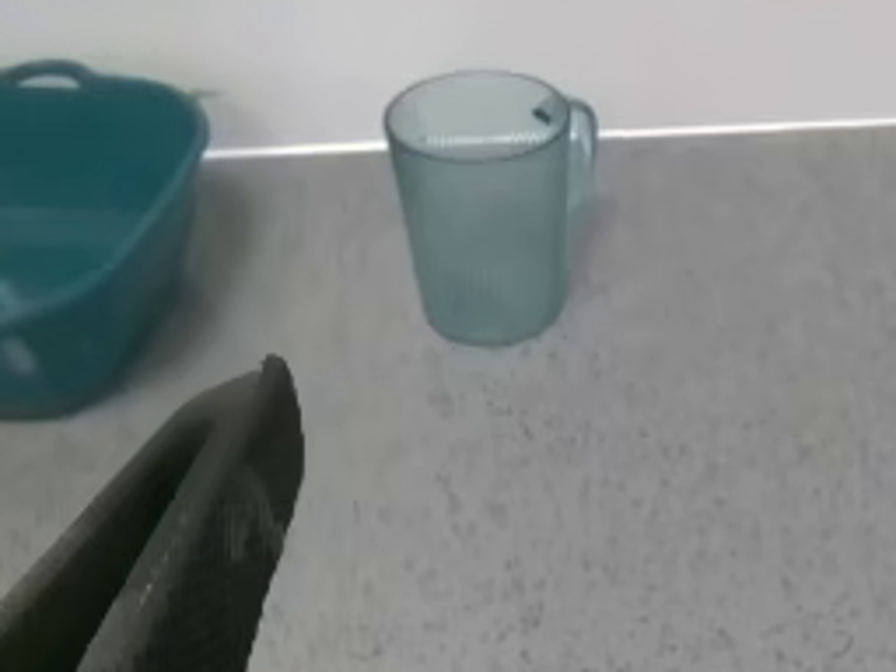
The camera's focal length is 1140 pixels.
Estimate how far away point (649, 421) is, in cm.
52.6
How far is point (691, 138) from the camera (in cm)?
70.5
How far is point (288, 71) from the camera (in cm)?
65.9
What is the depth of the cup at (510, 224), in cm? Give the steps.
Real size ≈ 13.0 cm
Edge pixels: (479, 70), (533, 338)
Size in pixels = √((533 - 479)² + (338 - 70)²) = 273 px
Distance from the camera = focal length × real size / size in pixels = 1140 × 13.0 / 273 = 54.3 cm
